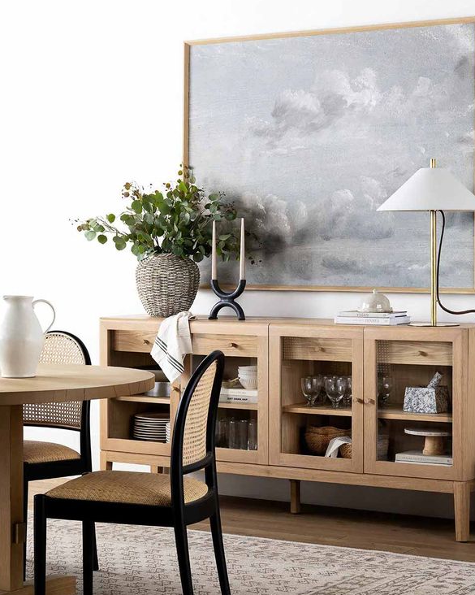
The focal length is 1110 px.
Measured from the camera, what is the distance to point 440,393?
4.06 metres

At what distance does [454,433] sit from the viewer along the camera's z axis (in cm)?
401

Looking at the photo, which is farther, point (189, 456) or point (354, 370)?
point (354, 370)

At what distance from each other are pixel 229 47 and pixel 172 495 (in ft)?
8.63

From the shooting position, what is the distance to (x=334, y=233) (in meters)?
4.64

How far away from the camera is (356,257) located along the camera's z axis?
15.1ft

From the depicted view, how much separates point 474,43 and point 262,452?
5.98ft

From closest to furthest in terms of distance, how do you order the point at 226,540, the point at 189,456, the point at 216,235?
the point at 189,456
the point at 226,540
the point at 216,235

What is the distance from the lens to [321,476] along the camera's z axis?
14.0 feet

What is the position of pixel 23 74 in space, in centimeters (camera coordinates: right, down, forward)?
(-105, -109, 542)

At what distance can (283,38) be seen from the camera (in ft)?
15.6

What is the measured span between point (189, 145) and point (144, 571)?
6.87ft

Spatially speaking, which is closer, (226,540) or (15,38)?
(226,540)

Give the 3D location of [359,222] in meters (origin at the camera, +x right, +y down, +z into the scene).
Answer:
(0.51, -0.31, 4.59)

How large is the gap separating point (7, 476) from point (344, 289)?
1.96 metres

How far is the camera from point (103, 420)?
4.71 meters

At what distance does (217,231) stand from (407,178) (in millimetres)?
869

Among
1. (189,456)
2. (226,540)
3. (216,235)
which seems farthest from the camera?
(216,235)

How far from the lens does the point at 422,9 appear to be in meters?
4.49

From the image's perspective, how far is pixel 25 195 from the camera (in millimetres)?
5434

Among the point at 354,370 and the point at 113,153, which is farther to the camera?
the point at 113,153

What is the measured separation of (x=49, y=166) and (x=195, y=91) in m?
0.87

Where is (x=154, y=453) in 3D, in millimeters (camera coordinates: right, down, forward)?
(-342, 647, 4601)
